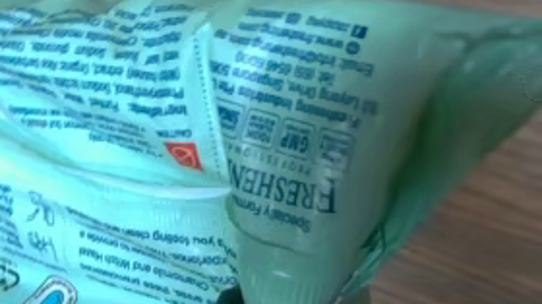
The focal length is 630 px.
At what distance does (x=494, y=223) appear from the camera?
0.856 feet

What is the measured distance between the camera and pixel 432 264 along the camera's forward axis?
0.269 metres

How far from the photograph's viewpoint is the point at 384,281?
0.275 metres

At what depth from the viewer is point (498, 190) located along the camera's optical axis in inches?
10.25

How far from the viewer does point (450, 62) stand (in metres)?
0.090

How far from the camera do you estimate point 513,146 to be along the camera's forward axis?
25.8 cm

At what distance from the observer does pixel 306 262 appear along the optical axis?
8.3 cm

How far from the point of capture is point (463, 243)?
10.43 inches

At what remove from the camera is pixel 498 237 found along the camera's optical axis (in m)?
0.261

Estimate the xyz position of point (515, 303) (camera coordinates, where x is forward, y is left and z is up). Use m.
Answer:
(0.259, -0.100, -0.061)
